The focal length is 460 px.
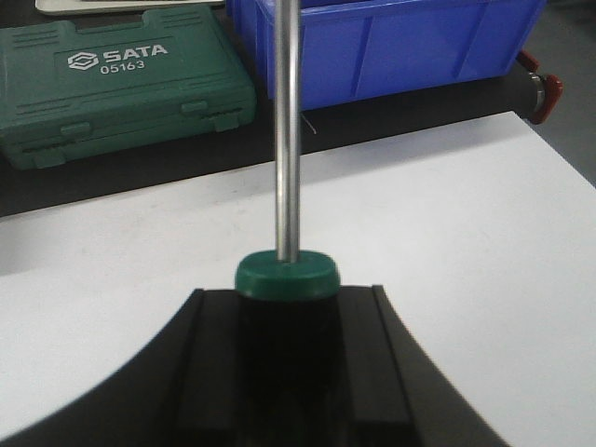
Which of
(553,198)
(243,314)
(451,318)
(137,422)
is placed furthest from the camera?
(553,198)

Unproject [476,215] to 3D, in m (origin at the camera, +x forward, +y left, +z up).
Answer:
(0.671, -0.270, -0.019)

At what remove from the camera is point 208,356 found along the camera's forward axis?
3.30 inches

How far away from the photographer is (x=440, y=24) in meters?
0.697

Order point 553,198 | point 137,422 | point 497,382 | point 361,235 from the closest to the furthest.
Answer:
1. point 137,422
2. point 497,382
3. point 361,235
4. point 553,198

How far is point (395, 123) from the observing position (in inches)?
30.57

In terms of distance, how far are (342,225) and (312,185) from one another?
8.5cm

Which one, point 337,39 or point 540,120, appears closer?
point 337,39

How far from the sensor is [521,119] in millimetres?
822

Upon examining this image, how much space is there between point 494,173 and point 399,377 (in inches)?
28.65

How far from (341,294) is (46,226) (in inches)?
24.18

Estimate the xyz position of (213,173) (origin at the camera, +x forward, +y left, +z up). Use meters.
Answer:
(0.698, 0.116, 0.044)

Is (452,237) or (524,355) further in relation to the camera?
(452,237)

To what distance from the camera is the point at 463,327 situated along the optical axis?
55.2cm

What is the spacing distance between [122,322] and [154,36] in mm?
444

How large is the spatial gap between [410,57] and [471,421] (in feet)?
2.392

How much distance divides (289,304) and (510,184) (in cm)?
70.6

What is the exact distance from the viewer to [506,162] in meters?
0.750

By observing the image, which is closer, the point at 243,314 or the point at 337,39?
the point at 243,314

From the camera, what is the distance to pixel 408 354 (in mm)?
83

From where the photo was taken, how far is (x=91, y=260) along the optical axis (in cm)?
58.7

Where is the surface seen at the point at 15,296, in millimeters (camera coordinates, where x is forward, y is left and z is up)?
(548, 326, -112)

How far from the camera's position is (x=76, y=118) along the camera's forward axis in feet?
1.974
